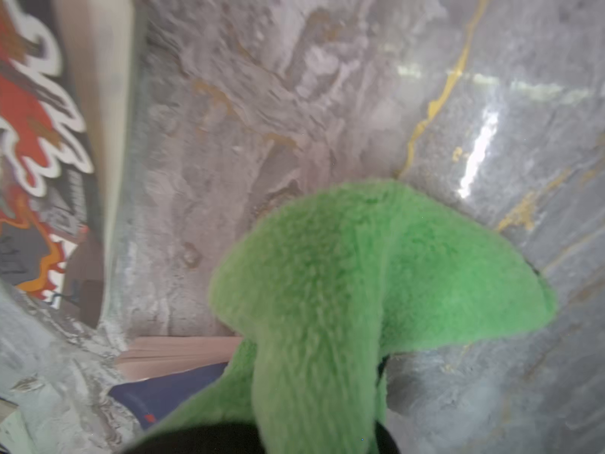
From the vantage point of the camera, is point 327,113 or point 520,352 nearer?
point 327,113

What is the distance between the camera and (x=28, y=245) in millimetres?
103

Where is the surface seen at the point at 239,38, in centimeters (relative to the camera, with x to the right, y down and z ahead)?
(-1.8, -4.9, 7.1)

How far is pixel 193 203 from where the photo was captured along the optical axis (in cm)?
10.1

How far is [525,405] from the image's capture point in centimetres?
12.0

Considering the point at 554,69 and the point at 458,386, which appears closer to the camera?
the point at 554,69

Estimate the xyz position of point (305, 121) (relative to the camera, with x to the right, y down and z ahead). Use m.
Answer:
(0.001, -0.030, 0.077)

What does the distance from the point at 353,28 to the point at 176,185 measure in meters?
0.08

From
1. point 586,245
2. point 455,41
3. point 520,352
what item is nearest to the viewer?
point 455,41

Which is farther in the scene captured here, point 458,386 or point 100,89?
point 458,386

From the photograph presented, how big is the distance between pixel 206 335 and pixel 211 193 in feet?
0.23

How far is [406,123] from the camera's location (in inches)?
3.13

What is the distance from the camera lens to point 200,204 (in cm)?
10.1

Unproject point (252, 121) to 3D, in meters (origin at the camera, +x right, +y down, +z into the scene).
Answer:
(-0.016, -0.031, 0.080)

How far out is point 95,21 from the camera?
6.4 cm

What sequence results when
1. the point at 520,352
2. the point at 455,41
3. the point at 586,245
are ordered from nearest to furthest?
the point at 455,41 < the point at 586,245 < the point at 520,352

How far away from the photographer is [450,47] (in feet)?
0.21

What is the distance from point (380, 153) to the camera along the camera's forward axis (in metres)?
0.08

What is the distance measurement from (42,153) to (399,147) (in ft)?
0.38

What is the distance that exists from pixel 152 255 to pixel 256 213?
0.06 metres

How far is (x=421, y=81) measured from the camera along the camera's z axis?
68mm

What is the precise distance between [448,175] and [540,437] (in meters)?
0.13

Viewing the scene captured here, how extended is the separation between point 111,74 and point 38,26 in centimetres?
1.7
